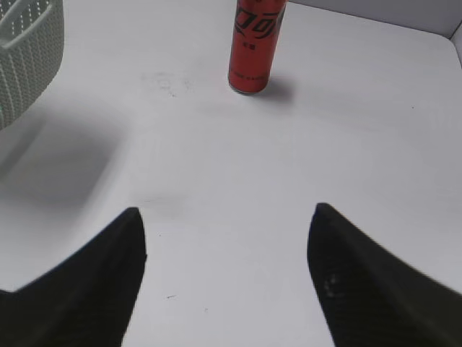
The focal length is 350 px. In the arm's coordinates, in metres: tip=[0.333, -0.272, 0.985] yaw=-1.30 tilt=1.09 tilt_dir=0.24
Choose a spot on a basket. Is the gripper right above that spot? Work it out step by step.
Basket: at (31, 24)
Going straight down, the gripper lands: below the picture
Error right in the picture: about -0.145 m
Error up in the picture: about 0.200 m
Picture right, in the arm's axes = (cos(yaw), sin(yaw)) = (cos(-1.30), sin(-1.30)) = (0.267, -0.964)
Picture up, in the arm's axes = (-sin(yaw), cos(yaw)) = (0.964, 0.267)
Move = error right * picture right + error up * picture up = -0.145 * (0.267, -0.964) + 0.200 * (0.964, 0.267) = (0.154, 0.193) m
Goal = tip + move = (0.333, -0.272) + (0.154, 0.193) = (0.487, -0.079) m
Length of the move = sqrt(0.154^2 + 0.193^2) = 0.247 m
Lined up (within 0.02 m)? 0.247 >= 0.02, so no
